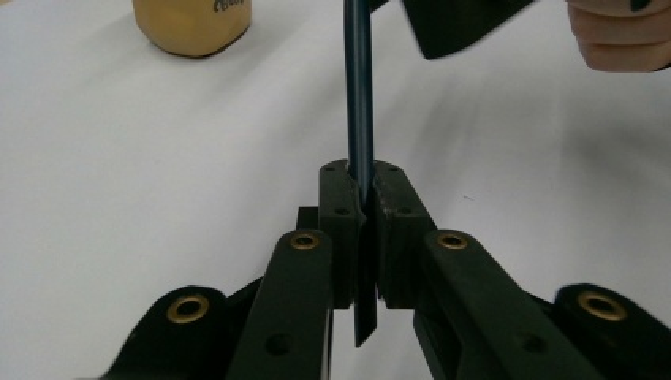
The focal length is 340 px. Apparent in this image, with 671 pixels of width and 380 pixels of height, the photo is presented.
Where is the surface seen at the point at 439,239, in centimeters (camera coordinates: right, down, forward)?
(2.2, 1.1, 7.3)

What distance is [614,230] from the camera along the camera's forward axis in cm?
17.1

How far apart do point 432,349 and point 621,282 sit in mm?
136

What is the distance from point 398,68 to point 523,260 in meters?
0.158

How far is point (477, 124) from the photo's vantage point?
0.710 ft

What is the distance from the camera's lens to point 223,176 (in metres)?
0.179

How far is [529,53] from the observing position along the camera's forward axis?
0.909 feet

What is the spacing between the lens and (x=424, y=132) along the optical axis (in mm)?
210

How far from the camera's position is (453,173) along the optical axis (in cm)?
19.0

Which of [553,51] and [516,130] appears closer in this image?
[516,130]

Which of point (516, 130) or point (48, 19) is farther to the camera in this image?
point (48, 19)

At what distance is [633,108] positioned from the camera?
23.6 cm

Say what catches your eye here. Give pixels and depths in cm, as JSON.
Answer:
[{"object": "handle", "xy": [358, 95], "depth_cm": 9.4}]

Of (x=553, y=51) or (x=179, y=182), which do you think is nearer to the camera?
(x=179, y=182)

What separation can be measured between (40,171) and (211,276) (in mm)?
113

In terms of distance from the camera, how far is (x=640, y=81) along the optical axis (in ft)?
0.848

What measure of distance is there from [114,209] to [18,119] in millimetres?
99

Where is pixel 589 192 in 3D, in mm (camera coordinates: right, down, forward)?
(140, 2, 186)
